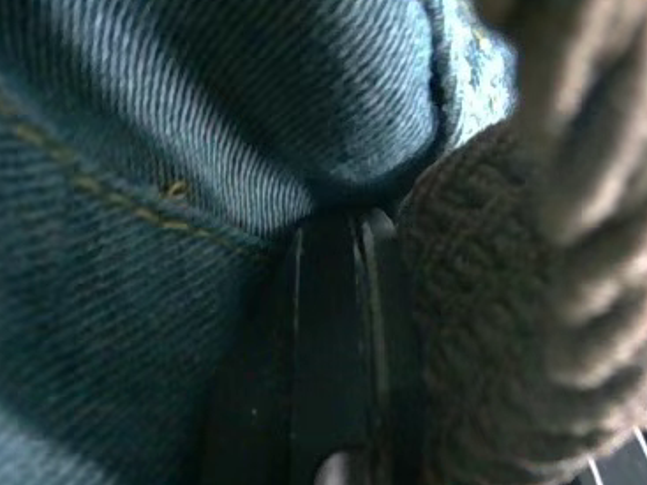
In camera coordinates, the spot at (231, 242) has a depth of 7.3 cm.
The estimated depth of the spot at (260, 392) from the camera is 6.3 cm.
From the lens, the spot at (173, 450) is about 6.6 cm away.
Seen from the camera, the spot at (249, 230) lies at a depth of 7.6 cm.
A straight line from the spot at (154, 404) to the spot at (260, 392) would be 1.0 cm long.
